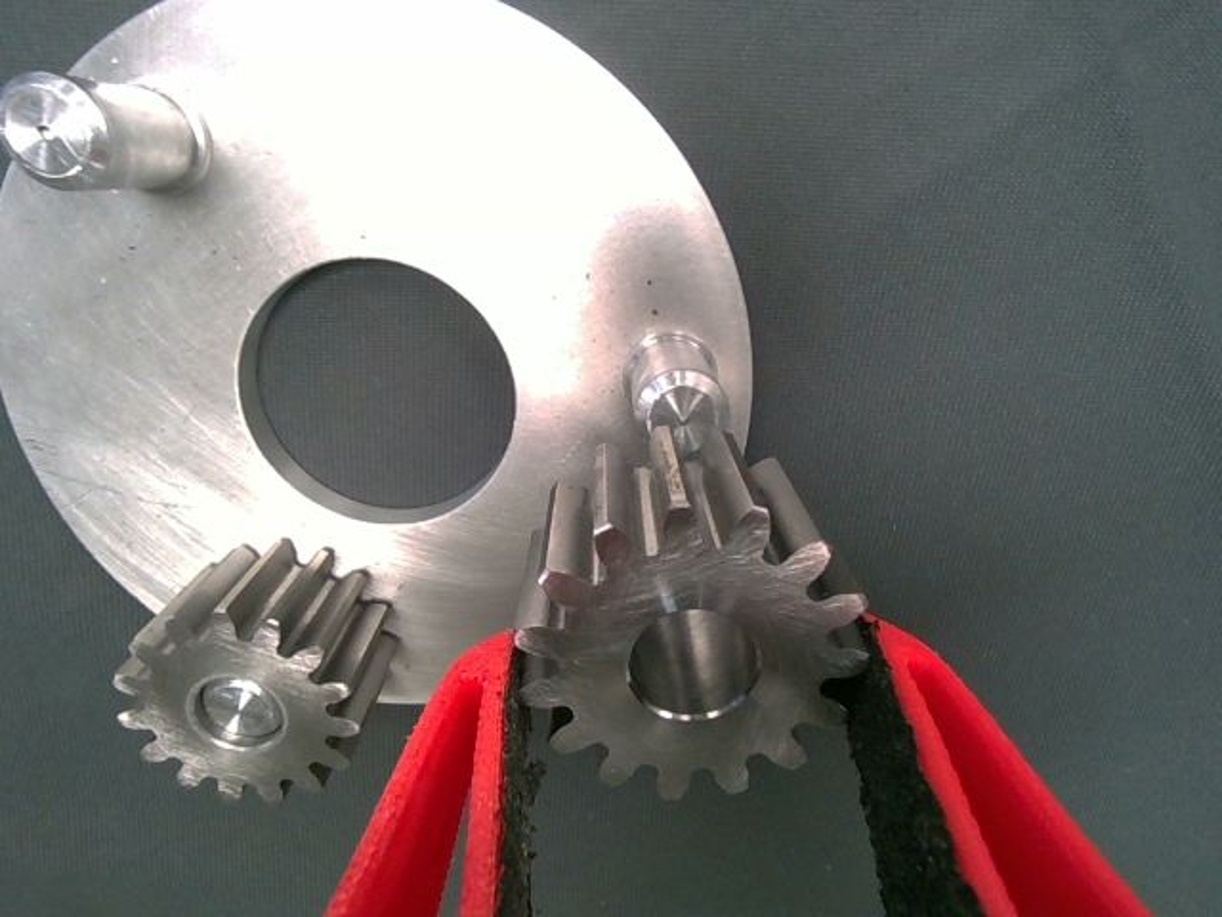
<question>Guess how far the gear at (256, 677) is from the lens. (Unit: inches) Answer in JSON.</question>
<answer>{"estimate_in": 5.0}</answer>
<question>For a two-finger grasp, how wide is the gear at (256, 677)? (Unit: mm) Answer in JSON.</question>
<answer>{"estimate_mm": 39}</answer>
